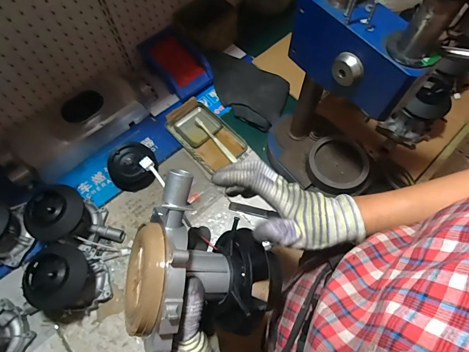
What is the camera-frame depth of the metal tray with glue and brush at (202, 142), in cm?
76.9
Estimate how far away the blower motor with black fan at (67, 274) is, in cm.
57.5
